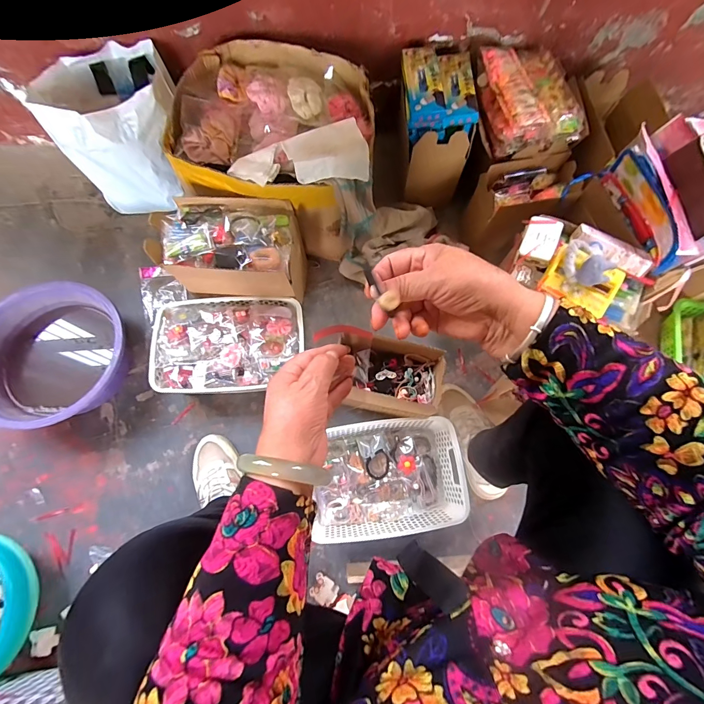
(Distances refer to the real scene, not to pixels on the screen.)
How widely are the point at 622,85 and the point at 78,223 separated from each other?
138.0 centimetres

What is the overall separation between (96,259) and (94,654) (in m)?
0.878

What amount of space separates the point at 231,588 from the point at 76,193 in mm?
1088

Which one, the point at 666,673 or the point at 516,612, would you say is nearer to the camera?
the point at 666,673

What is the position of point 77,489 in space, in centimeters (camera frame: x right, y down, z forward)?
(-56.0, 28.1, 72.3)

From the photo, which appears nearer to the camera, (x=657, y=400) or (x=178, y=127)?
(x=657, y=400)

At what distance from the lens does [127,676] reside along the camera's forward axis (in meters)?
0.255

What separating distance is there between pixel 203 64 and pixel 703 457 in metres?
0.975

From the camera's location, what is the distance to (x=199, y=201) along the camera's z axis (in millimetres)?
675

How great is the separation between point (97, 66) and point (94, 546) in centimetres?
99.4

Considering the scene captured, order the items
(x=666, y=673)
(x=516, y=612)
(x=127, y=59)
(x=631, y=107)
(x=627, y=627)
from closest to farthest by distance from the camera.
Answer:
(x=666, y=673), (x=627, y=627), (x=516, y=612), (x=127, y=59), (x=631, y=107)

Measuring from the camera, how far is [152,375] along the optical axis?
2.270ft

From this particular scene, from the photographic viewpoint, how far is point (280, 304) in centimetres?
76.4

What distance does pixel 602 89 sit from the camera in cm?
86.2

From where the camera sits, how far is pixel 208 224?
65.5 centimetres

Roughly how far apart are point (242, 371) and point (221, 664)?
1.742 feet

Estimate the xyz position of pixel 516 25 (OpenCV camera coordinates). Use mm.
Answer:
(365, -726, 786)

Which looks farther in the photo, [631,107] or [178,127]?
[631,107]

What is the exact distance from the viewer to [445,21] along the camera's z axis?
757mm

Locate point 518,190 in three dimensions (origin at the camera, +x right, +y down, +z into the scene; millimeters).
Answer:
(373, -361, 793)

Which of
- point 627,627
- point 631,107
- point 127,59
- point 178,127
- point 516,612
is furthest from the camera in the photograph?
point 631,107

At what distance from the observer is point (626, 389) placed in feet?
0.824

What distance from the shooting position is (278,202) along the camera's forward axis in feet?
2.178
